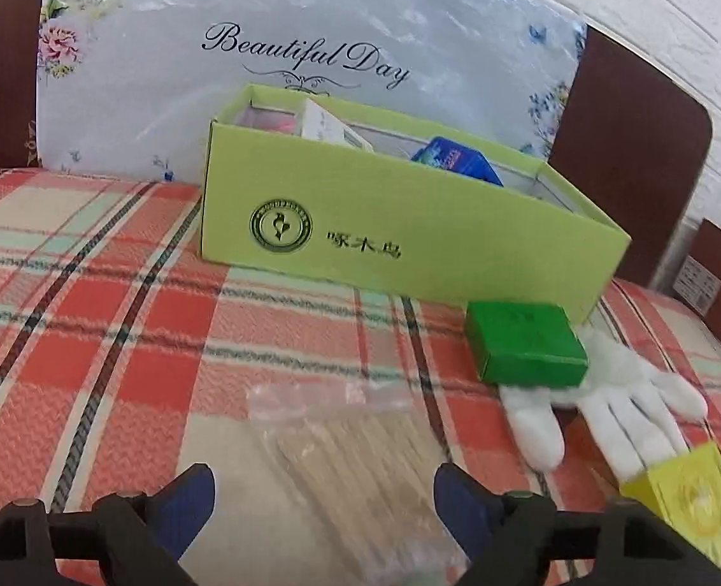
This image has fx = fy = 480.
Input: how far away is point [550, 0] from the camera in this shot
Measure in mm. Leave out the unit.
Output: 361
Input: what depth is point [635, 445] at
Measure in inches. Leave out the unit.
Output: 7.8
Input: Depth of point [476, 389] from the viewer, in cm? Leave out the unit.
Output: 24.5
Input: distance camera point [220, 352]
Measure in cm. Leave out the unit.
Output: 21.6
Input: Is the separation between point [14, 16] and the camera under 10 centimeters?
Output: no
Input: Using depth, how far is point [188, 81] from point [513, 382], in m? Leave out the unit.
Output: 0.340
